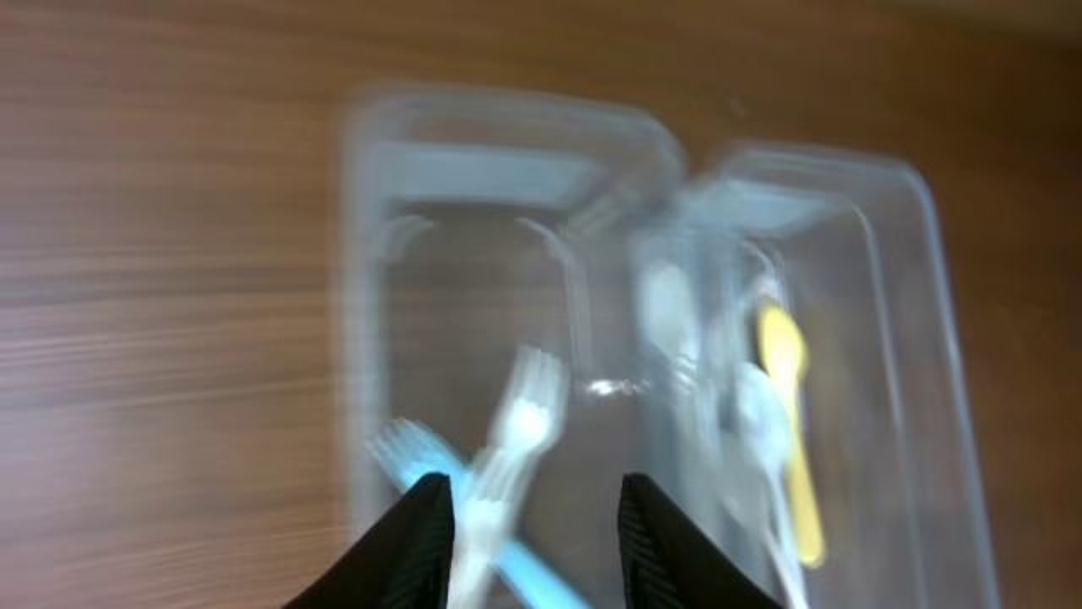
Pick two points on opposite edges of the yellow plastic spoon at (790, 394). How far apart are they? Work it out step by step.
Actual size ≈ 16.4 cm
Opposite edges: (773, 303), (823, 560)
Size in the image = √((823 - 773)² + (560 - 303)²) = 262 px
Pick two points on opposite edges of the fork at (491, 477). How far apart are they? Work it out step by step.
Actual size ≈ 3.0 cm
Opposite edges: (473, 470), (525, 490)
Size in the image = √((525 - 473)² + (490 - 470)²) = 56 px
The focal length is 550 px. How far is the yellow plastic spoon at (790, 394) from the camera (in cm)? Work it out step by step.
Depth = focal length · actual size / size in the image = 550 · 16.4 / 262 = 34.4 cm
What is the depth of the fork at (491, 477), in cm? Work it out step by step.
Depth = focal length · actual size / size in the image = 550 · 3.0 / 56 = 29.5 cm
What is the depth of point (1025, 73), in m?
0.502
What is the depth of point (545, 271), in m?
0.311
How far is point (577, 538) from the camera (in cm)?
29.2
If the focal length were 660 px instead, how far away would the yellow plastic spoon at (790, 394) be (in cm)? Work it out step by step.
Depth = focal length · actual size / size in the image = 660 · 16.4 / 262 = 41.3 cm
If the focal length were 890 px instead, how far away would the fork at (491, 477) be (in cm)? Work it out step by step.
Depth = focal length · actual size / size in the image = 890 · 3.0 / 56 = 47.7 cm
